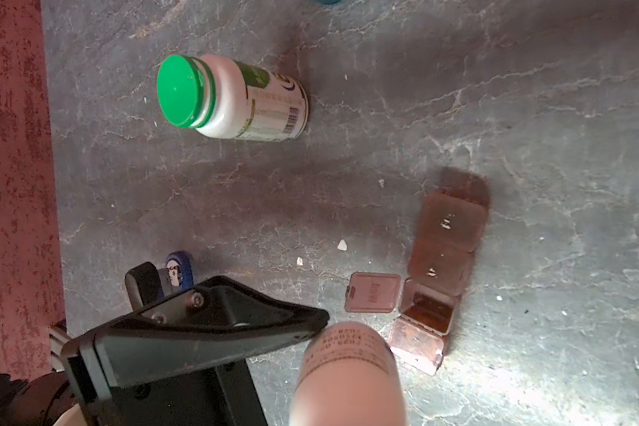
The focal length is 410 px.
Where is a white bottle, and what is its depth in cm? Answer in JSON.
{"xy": [221, 97], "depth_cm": 26.0}
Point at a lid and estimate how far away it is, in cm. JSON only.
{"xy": [180, 77], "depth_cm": 25.0}
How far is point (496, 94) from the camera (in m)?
0.252
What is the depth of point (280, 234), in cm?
36.8
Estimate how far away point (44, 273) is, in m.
0.666
